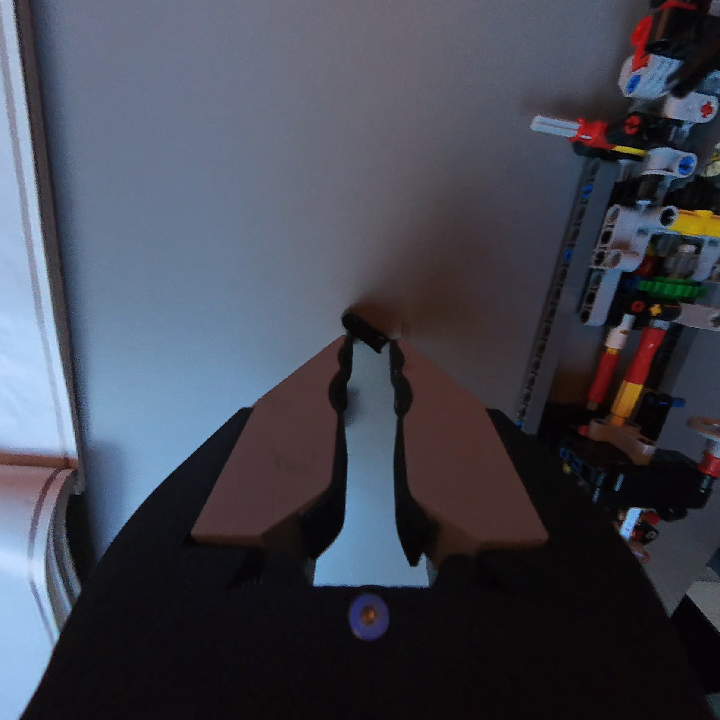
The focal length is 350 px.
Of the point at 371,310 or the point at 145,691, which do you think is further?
the point at 371,310

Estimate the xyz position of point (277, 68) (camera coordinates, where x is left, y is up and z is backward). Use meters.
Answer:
(0.028, 0.099, -0.125)

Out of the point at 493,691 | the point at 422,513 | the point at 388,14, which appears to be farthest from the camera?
the point at 388,14

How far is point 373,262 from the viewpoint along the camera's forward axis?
0.480ft

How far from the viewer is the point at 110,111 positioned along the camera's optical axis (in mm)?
125

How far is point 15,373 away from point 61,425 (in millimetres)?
26

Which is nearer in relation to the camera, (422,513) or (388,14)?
(422,513)

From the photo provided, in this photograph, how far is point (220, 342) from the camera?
152 mm

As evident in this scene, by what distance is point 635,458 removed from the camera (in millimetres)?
137

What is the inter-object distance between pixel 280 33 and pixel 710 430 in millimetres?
211

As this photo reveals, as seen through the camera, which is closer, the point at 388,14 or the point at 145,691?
the point at 145,691

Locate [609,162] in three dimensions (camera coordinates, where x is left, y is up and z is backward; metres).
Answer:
(-0.095, 0.074, -0.131)

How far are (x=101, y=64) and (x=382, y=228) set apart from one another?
105 mm

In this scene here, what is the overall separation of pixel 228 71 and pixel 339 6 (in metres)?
0.043

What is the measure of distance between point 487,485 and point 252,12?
16.0 cm

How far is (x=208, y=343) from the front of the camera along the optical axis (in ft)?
0.497

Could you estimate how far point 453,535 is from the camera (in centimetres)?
6.3

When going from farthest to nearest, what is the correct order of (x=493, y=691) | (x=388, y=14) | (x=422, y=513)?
(x=388, y=14) > (x=422, y=513) > (x=493, y=691)

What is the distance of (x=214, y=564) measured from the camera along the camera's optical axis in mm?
60

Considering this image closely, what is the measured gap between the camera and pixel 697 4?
111 millimetres

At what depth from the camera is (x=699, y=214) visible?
12.4cm

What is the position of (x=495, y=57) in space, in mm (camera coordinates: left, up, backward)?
(-49, 108, -128)

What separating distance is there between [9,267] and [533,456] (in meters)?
0.184
